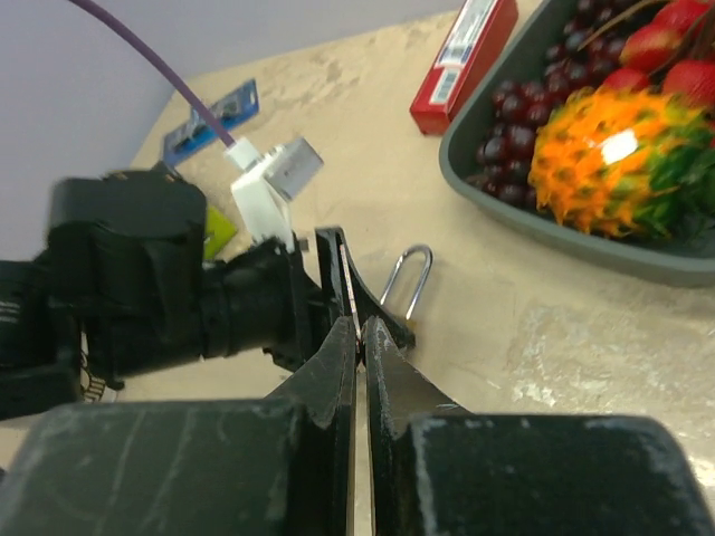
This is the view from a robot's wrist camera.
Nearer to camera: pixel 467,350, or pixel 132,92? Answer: Pixel 467,350 is the nearer one.
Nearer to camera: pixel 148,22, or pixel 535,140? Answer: Pixel 535,140 is the nearer one.
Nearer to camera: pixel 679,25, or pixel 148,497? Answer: Pixel 148,497 is the nearer one.
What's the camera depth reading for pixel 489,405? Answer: Depth: 32.6 centimetres.
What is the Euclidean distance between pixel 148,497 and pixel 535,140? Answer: roughly 35.1 centimetres
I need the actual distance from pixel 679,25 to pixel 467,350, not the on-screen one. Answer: Around 29.3 centimetres, point to point.
